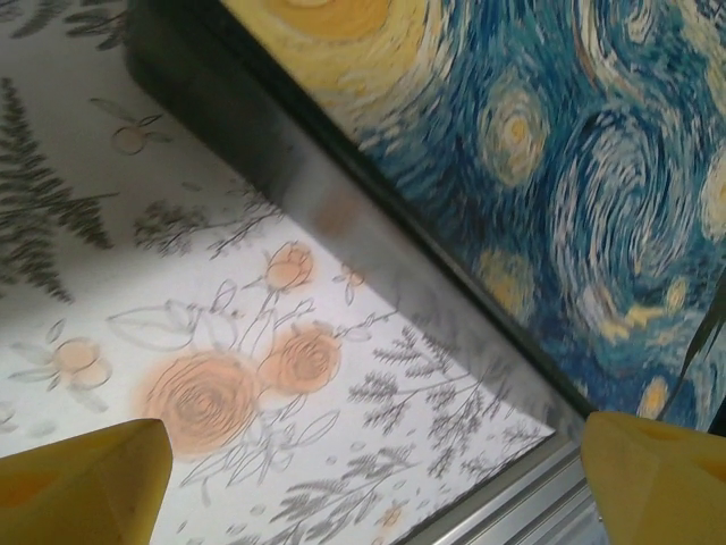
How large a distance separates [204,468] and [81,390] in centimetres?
5.2

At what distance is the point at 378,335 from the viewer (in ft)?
0.623

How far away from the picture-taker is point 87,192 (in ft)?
0.418

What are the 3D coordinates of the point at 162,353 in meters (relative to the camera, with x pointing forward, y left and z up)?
(0.146, 0.068, -0.027)

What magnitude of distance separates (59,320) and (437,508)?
0.645ft

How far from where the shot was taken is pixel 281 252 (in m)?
0.161

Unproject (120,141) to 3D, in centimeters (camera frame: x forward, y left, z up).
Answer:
(12.9, 7.3, 3.9)

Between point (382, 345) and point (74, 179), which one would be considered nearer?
point (74, 179)

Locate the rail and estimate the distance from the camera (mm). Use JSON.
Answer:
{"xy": [533, 504], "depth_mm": 278}

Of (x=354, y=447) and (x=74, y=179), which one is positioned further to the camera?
(x=354, y=447)

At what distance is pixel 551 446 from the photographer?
275 mm

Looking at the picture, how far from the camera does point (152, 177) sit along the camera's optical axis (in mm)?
135

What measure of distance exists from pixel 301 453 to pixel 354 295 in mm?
69

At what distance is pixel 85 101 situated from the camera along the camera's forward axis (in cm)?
12.3

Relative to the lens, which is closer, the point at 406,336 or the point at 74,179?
the point at 74,179

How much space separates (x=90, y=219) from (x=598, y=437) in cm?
14.2

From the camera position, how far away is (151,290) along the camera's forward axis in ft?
0.462

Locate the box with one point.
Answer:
[545,170]

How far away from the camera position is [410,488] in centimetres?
21.7
